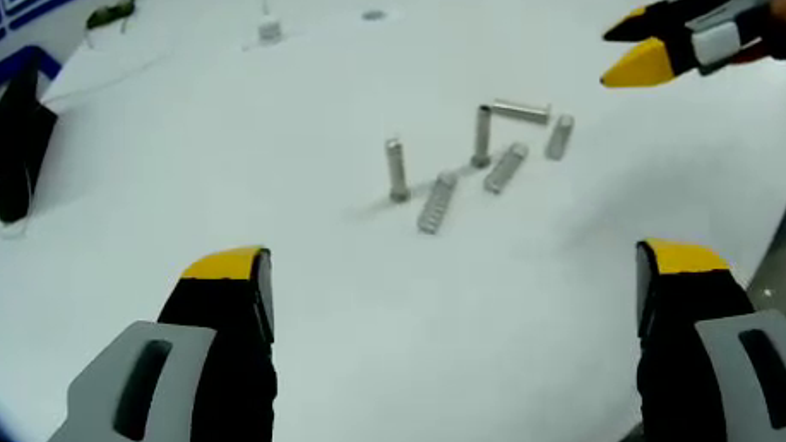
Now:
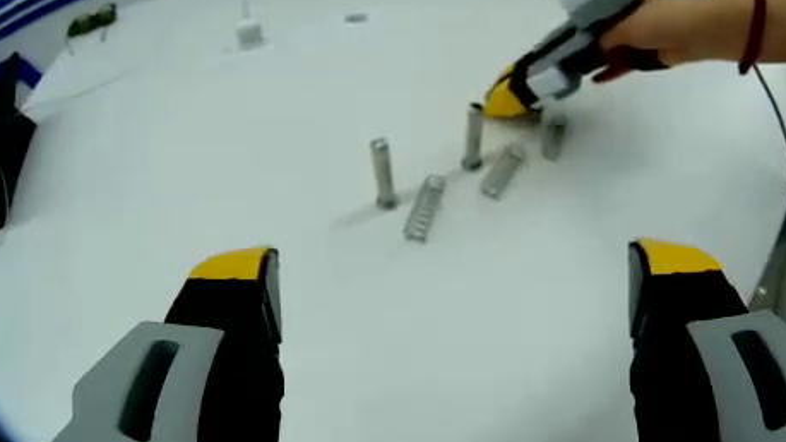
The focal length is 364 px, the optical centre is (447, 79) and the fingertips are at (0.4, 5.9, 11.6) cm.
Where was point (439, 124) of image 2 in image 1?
[451, 122]
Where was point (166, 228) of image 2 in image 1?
[183, 221]
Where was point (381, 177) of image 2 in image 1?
[394, 172]
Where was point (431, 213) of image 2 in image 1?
[443, 208]
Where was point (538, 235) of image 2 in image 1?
[541, 231]
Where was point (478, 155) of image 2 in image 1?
[486, 153]
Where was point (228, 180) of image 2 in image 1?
[245, 175]
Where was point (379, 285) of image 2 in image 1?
[390, 273]
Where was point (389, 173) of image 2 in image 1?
[402, 169]
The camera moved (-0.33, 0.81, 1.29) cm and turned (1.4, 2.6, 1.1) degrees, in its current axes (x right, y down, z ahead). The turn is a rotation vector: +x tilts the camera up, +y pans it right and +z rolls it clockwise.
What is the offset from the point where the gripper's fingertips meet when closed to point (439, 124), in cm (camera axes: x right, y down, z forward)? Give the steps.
In image 1: (451, 122)
Lens distortion: small
Without the rotation = (451, 122) rotated by (-1.4, -2.6, -1.1) degrees = (435, 131)
Parallax in y = 131 - 124 = 7 px, too small to triangulate
Depth by eye ≈ 33.6 cm
Right of the camera = (x - centre x) * depth / focal length = (439 - 447) * 33.6 / 364 = -0.7 cm
Down from the camera = (y - centre y) * depth / focal length = (124 - 79) * 33.6 / 364 = 4.2 cm
From the fingertips = (right, down, depth) - fingertips = (-0.7, 4.2, 33.6) - (0.4, 5.9, 11.6) = (-1.1, -1.7, 22.0) cm
Between the fingers? no
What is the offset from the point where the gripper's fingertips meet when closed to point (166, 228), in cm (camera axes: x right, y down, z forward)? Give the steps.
In image 1: (183, 221)
Lens distortion: too large to triangulate
Depth by eye ≈ 20.5 cm
Right of the camera ≈ -22.1 cm
Down from the camera ≈ 11.8 cm
From the fingertips = (right, down, depth) - fingertips = (-22.1, 11.8, 20.5) - (0.4, 5.9, 11.6) = (-22.5, 5.9, 8.9) cm
Between the fingers? no
